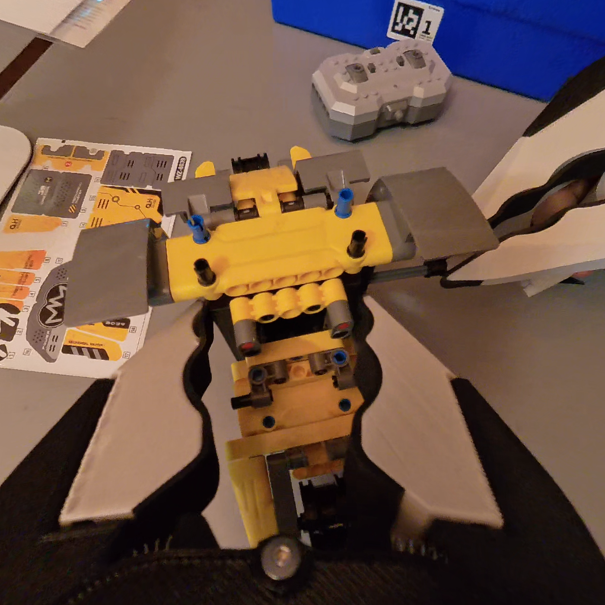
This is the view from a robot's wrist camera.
Can you tell if the yellow brick model at (276,245) is more than 30 centimeters away from the camera? -> nope
Now determine: the point at (312,465) or the point at (479,433), which is farther from the camera? -> the point at (312,465)
Can you tell how far the point at (479,303) is from the camera? -> 24.8 centimeters
Compute the depth of the point at (73,291) in camera coordinates. -> 10.0 centimeters
